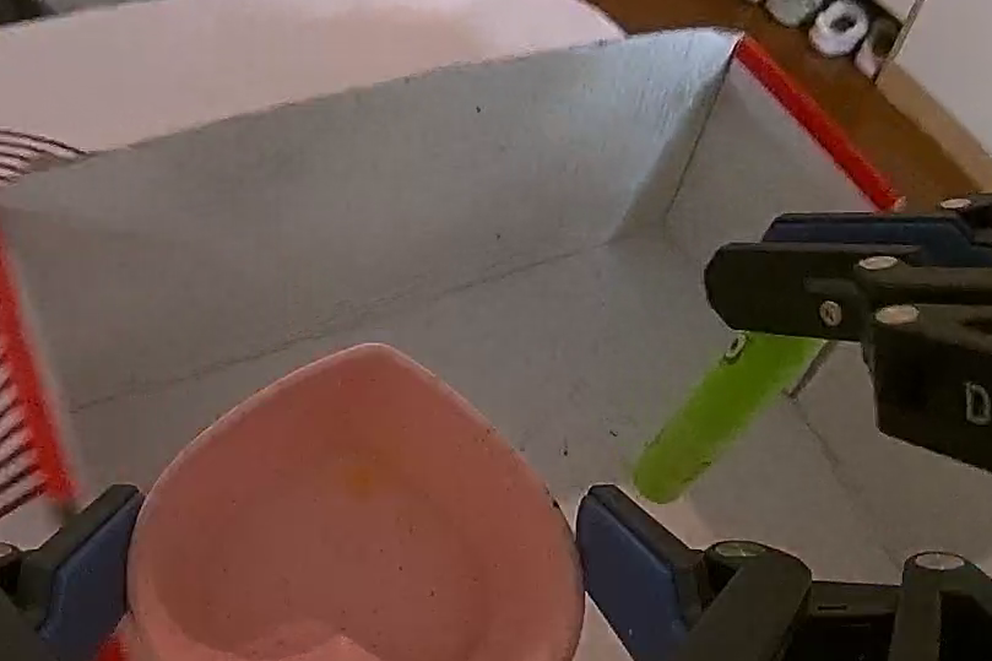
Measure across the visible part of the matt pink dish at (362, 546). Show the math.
Actual span ≈ 6.2 cm
Edge pixels: (138, 522), (575, 550)
Span in the image = sqrt((575 - 138)^2 + (550 - 522)^2) = 438 px
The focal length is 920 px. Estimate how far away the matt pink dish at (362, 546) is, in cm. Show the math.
Depth = focal length * actual span / span in the image = 920 * 6.2 / 438 = 13.0 cm
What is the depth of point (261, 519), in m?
0.13
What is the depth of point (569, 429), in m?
0.33
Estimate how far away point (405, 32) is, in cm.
47.4
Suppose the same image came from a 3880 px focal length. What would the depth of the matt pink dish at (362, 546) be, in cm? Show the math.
Depth = focal length * actual span / span in the image = 3880 * 6.2 / 438 = 54.9 cm
